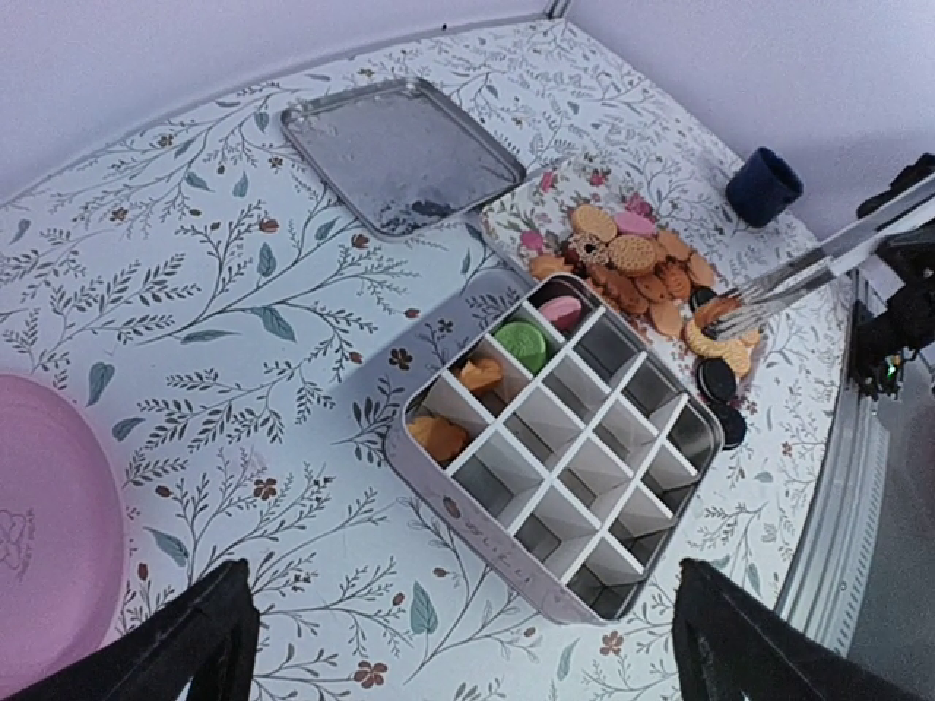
Hey, if I nudge the gripper 52mm forward, are the fingertips going to end up past the pink plate at (60, 500)?
1. Yes
2. No
2
Which side of the image would the divided box at (557, 427) move toward on its way to the pink plate at (60, 500), the left or the right?
1. right
2. left
2
